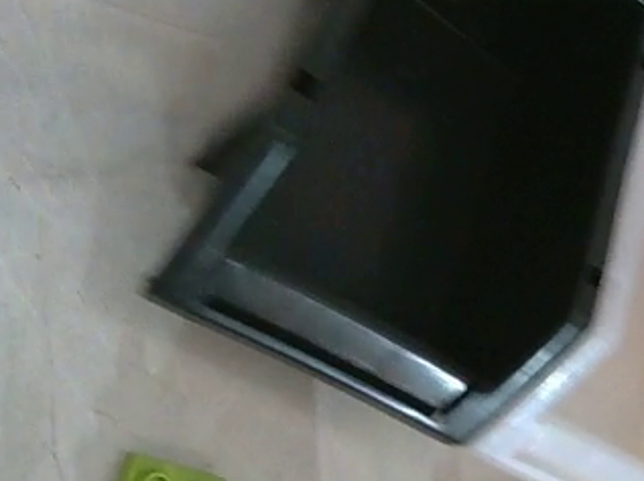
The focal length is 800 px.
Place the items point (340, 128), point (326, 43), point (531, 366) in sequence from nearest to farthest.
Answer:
1. point (326, 43)
2. point (531, 366)
3. point (340, 128)

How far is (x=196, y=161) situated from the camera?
0.922 feet

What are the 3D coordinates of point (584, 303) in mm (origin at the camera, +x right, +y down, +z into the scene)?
(82, 20, 241)

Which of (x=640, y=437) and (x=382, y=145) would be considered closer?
(x=382, y=145)

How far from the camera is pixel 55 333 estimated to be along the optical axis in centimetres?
25.3

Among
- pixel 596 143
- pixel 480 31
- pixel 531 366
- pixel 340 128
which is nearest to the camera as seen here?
pixel 531 366

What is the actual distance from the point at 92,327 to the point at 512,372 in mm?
132

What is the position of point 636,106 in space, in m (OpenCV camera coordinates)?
(0.110, -0.047, 0.267)

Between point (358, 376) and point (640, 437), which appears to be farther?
point (640, 437)

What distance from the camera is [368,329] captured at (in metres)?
0.245

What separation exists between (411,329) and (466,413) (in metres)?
0.047

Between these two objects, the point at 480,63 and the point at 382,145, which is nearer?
the point at 382,145

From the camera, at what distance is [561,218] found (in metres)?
0.266

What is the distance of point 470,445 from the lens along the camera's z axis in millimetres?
273

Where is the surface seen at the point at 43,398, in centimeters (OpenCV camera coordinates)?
(-8.1, 4.7, 24.9)

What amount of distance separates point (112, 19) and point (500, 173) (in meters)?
0.154

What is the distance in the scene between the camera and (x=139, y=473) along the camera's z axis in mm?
251

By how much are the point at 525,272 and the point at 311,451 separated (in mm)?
99

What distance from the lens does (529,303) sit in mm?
261

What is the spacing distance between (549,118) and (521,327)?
3.64 inches

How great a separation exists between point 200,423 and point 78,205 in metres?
0.080

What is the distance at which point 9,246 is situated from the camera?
250 mm

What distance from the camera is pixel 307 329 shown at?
24.4 centimetres
